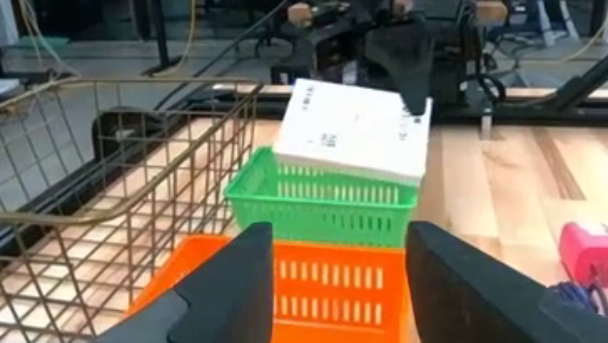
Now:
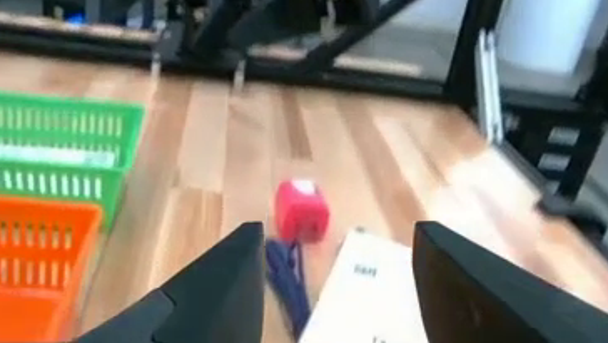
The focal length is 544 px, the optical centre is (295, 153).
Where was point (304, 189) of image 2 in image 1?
[594, 231]
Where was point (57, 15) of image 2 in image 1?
[283, 80]
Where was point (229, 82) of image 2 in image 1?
[477, 128]
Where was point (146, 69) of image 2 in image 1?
hidden
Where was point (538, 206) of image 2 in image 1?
out of view
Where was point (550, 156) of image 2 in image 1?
out of view
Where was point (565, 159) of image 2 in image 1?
out of view
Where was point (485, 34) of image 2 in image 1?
out of view
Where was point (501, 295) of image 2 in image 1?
on the gripper
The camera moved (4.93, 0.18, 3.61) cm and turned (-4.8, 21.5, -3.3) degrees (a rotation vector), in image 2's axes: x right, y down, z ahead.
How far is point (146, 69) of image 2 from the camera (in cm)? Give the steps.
Match in image 1: hidden, so can't triangulate
Depth by eye ≈ 71.1 cm
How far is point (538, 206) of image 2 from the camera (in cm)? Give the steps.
Match in image 1: out of view, so can't triangulate
Depth by eye ≈ 52.5 cm
